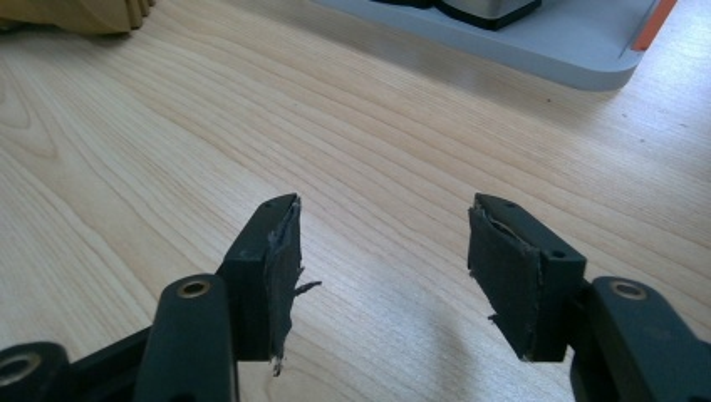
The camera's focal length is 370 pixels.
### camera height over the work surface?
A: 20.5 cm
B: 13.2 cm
B: 13.2 cm

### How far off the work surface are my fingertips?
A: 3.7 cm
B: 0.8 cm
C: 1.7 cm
A: 3.7 cm

